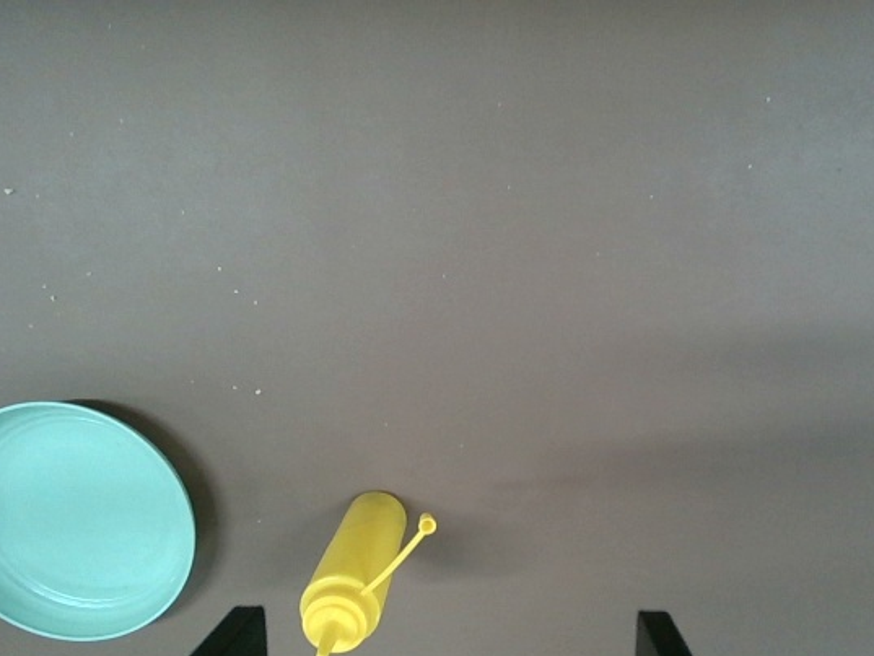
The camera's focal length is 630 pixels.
**Question:** Report the distance the yellow squeeze bottle lies ahead of the fingertips along the gripper's heading. Measure in cm. Return JSON.
**Answer:** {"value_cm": 19.5}

**Question:** Left or right: which way must the jaws travel to line up with the yellow squeeze bottle? Return JSON.
**Answer:** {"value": "left"}

